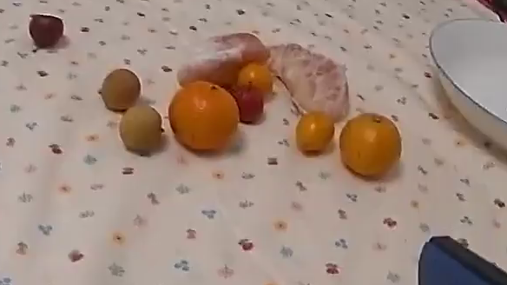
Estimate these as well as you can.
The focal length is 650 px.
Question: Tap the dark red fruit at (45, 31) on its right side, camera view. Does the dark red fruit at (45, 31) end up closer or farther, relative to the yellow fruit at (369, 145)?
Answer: Farther.

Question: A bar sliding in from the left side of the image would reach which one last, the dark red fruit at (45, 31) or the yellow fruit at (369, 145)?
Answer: The yellow fruit.

